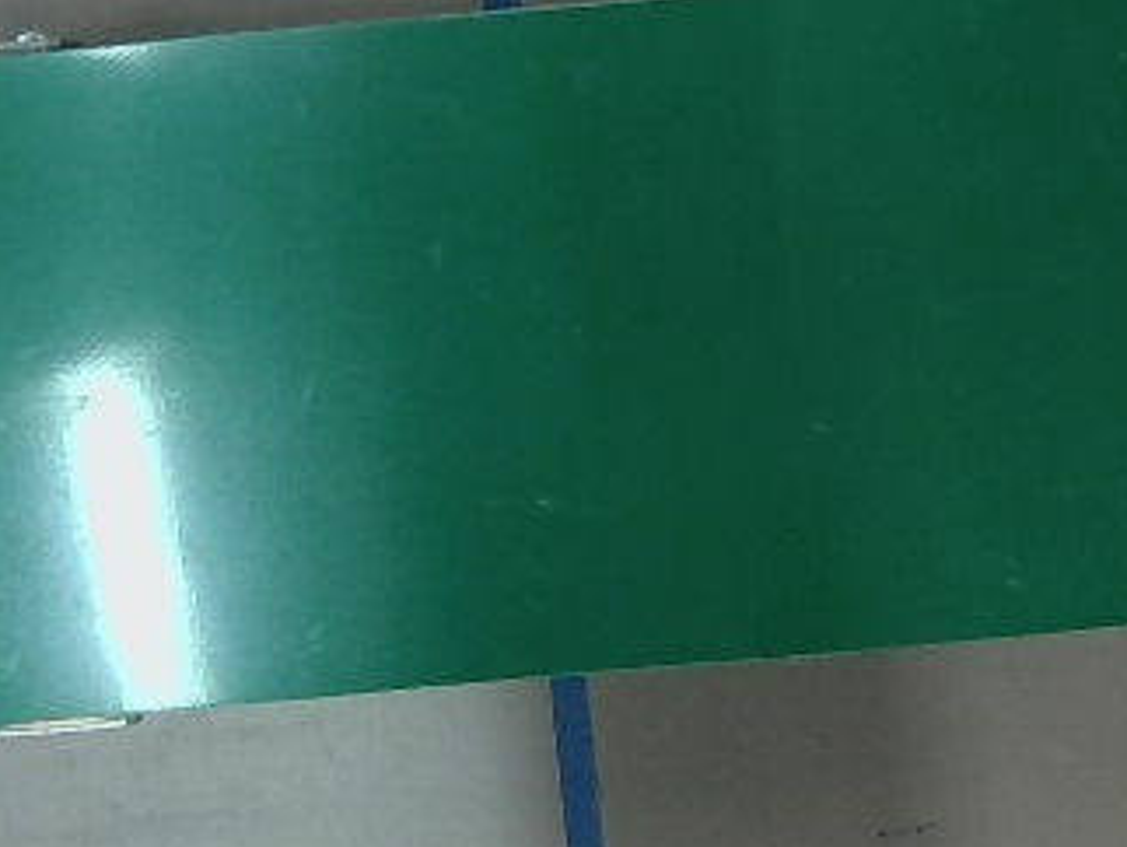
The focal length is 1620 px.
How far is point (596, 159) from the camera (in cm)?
36.2
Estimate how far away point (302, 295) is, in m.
0.364
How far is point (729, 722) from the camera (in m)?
0.442
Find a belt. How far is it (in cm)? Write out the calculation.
Location: (600, 404)
Edges: (586, 8), (639, 667)
Size in pixels = sqrt((639 - 586)^2 + (667 - 8)^2) = 661 px
Physical size ≈ 15.0 cm
Depth = focal length * physical size / size in pixels = 1620 * 15.0 / 661 = 36.8 cm
